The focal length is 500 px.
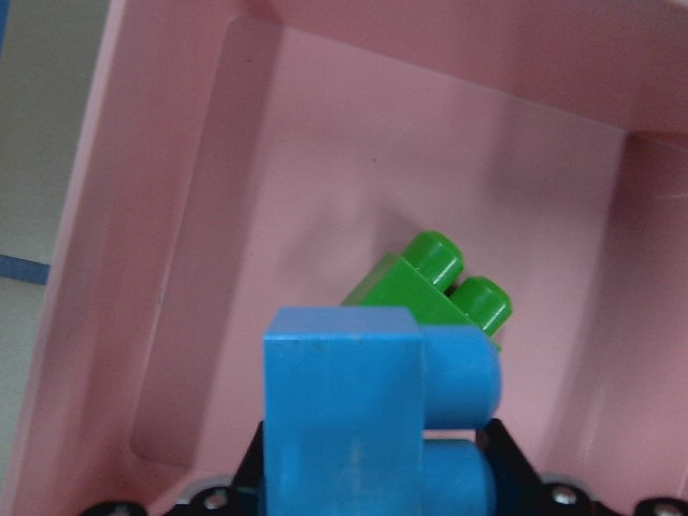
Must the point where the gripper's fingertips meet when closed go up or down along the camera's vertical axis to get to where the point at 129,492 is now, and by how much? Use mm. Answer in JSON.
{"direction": "down", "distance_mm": 49}

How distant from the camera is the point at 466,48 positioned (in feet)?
0.667

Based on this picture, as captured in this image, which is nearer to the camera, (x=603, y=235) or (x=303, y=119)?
(x=303, y=119)

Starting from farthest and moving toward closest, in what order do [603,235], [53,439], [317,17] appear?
1. [603,235]
2. [317,17]
3. [53,439]

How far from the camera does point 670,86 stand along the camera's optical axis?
190 millimetres

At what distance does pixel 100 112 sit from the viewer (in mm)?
138

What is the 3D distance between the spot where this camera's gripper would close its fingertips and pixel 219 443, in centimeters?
11.3

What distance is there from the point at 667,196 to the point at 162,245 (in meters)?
0.247

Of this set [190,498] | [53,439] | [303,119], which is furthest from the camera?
[303,119]

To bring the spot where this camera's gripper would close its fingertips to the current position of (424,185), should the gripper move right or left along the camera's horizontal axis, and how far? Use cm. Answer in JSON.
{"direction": "right", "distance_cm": 2.4}

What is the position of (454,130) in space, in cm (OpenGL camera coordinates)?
(5.0, 6.0, -23.7)

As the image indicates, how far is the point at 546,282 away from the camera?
250mm

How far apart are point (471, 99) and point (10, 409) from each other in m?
0.261

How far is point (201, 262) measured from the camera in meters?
0.230

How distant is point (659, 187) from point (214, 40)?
0.226 metres

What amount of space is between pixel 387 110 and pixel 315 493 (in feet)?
0.573

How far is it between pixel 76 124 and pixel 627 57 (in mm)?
227

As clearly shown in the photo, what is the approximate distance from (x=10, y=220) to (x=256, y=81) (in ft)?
0.419

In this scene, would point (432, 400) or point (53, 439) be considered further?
point (53, 439)

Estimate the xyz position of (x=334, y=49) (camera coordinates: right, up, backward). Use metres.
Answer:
(-0.006, 0.095, -0.227)

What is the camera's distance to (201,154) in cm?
22.6

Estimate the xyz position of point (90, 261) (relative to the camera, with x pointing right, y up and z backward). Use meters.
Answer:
(-0.082, -0.001, -0.157)

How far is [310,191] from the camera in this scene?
23.3 centimetres

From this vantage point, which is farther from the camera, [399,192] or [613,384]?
[613,384]

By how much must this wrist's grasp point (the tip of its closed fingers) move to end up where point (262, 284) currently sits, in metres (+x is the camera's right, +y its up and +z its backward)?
(-0.052, 0.046, -0.074)

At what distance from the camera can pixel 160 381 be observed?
234 millimetres

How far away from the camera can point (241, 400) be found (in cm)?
23.9
